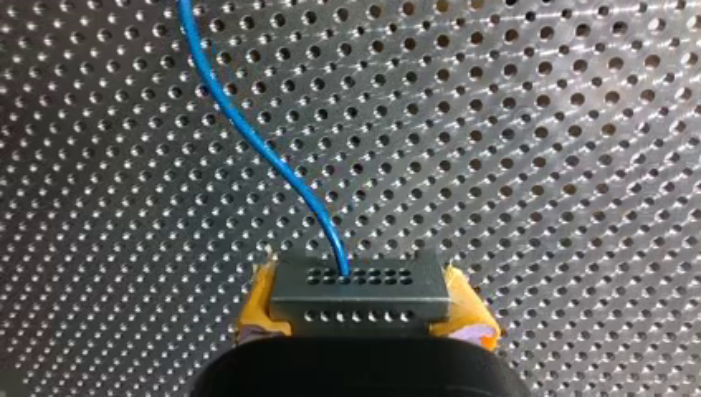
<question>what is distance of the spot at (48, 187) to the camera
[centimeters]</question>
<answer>Maybe 39.0 centimeters.</answer>
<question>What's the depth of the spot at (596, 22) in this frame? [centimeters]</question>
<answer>Roughly 28.6 centimeters.</answer>
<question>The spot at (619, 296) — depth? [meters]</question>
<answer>The spot at (619, 296) sits about 0.359 meters away.</answer>
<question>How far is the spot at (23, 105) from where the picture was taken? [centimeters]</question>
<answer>It's roughly 36.4 centimeters from the lens.</answer>
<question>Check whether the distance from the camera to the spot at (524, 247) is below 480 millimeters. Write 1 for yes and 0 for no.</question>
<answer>1</answer>
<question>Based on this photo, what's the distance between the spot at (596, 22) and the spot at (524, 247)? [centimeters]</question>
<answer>Looks like 15.0 centimeters.</answer>
